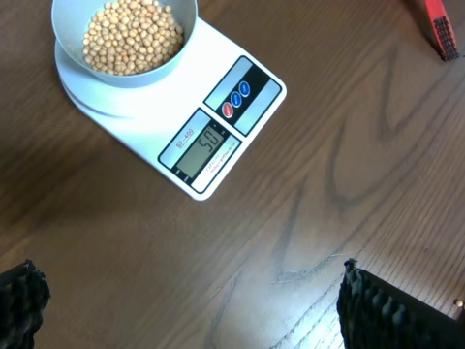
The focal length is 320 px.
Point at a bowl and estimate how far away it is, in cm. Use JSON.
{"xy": [75, 15], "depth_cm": 27.7}
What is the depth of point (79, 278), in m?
0.296
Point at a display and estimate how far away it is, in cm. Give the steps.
Pixel: (204, 146)
Edges: (184, 172), (216, 132)
Span in pixels = √((216 - 184)² + (172 - 132)²) = 51 px
Actual span ≈ 5.1 cm
Distance from the camera = focal length · actual span / span in pixels = 320 · 5.1 / 51 = 32.0 cm
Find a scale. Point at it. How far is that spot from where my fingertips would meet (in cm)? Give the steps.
Where the fingertips would meet: at (192, 286), depth ≈ 9.5 cm
Scale: at (187, 120), depth ≈ 30.7 cm
Ahead = object depth - fingertip depth = 30.7 - 9.5 = 21.2 cm
Right of the fingertips ≈ -0.7 cm
Down from the fingertips ≈ -8.7 cm
Distance = √(ahead² + right² + down²) = √(21.2² + (-0.7)² + (-8.7)²) = 22.9 cm
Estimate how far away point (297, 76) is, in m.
0.345
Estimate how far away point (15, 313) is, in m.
0.084
